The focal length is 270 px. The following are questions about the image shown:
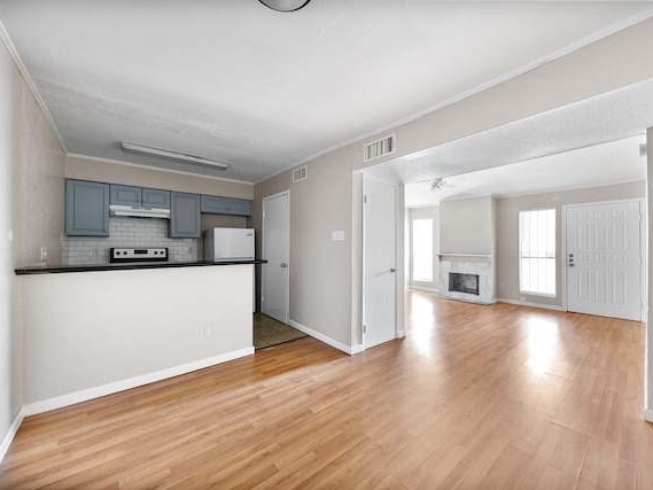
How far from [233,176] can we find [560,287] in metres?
6.80

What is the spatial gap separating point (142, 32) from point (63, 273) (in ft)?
6.12

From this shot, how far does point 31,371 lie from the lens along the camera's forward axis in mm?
1973

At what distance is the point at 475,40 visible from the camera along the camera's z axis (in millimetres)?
1713

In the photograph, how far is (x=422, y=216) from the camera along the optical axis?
26.9ft

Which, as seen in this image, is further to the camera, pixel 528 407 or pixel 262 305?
pixel 262 305

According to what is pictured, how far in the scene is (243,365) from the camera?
2878 mm

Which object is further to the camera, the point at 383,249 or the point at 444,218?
the point at 444,218

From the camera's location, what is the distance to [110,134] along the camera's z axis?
3039mm

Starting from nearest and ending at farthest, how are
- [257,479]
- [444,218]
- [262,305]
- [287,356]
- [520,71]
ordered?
1. [257,479]
2. [520,71]
3. [287,356]
4. [262,305]
5. [444,218]

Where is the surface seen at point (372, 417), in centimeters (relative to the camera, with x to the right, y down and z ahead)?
(35, 131, 207)

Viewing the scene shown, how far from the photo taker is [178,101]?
238 centimetres

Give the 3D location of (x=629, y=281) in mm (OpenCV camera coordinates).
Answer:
(5270, 642, 4925)

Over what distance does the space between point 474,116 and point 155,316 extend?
131 inches

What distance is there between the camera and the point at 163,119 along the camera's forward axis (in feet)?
8.91

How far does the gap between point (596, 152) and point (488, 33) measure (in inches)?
122

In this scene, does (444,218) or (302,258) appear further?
(444,218)

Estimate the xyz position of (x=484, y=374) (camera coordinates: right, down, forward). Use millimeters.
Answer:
(1589, 1307, 2790)

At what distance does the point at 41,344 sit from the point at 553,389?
170 inches

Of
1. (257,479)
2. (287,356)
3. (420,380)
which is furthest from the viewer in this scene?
(287,356)

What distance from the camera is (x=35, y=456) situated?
1584 millimetres

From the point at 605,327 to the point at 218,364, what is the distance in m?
5.81

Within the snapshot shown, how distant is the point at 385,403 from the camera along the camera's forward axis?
7.42ft
